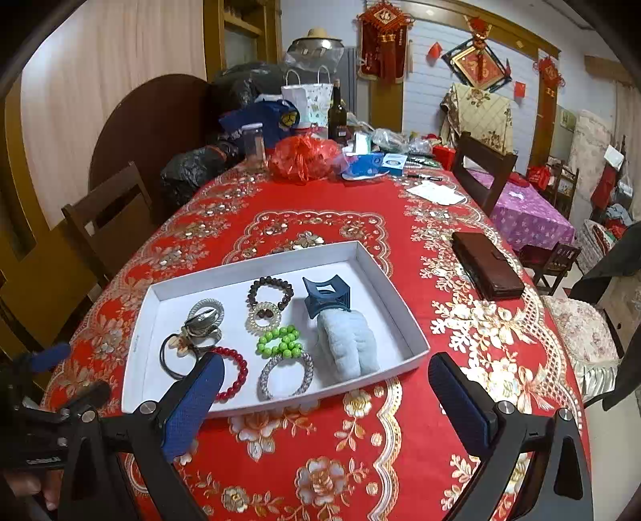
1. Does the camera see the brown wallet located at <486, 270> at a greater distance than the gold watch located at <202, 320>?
yep
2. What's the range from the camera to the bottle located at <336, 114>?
0.790m
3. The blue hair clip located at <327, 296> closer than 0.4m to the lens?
yep
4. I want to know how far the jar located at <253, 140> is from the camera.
0.732m
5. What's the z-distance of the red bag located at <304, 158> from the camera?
0.657m
